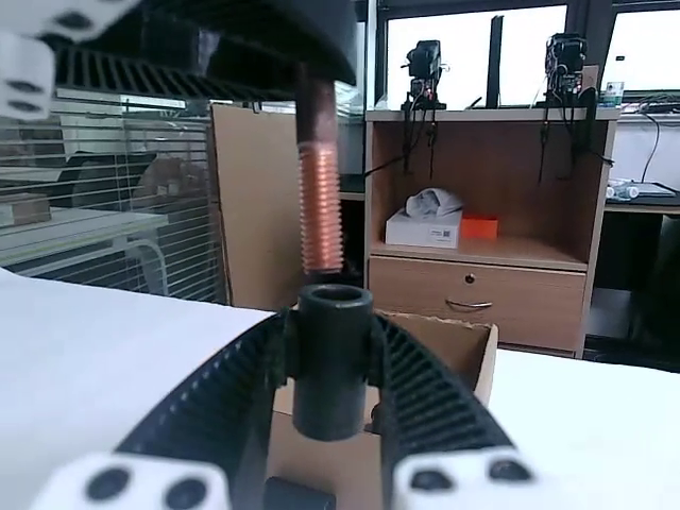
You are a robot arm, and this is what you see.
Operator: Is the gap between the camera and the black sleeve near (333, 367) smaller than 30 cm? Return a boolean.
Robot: True
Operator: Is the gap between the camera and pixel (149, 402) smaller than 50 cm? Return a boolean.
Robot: True
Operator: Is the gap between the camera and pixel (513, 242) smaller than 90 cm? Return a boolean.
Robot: False
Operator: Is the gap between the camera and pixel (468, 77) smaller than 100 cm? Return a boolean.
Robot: False
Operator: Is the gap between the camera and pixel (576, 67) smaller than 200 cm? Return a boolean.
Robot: True
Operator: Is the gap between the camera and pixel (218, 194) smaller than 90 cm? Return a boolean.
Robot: False
